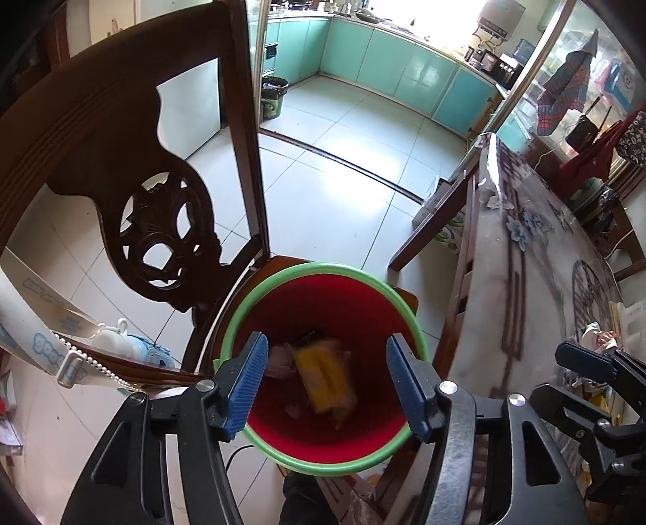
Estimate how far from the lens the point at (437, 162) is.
1.645 m.
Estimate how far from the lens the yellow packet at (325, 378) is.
0.369 m.
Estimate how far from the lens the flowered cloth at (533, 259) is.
0.295 m.
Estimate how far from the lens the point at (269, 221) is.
1.123 m.
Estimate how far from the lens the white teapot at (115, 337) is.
0.241 m.
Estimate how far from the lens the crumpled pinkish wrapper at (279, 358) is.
0.387 m.
